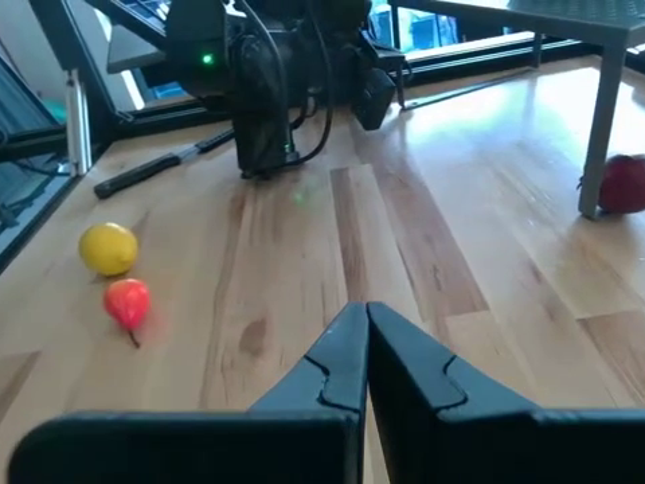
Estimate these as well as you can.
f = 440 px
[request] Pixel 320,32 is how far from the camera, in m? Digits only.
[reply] 0.431
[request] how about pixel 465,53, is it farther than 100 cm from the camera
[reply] nope
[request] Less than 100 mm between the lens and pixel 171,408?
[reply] nope
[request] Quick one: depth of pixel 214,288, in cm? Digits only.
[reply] 33.7
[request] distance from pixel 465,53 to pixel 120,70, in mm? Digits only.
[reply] 591
